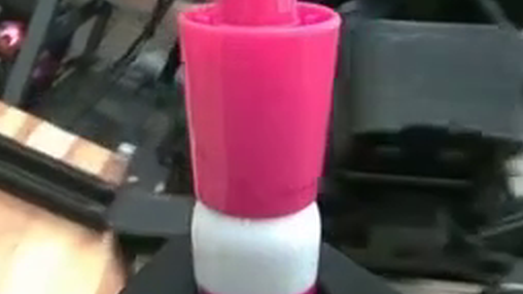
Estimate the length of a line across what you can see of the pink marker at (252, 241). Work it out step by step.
Actual size ≈ 1.6 cm
Opposite edges: (192, 241), (320, 241)
Size in the image = 320 - 192 = 128 px
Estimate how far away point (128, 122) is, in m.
2.720
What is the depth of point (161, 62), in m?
3.425
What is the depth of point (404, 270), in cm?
20.6
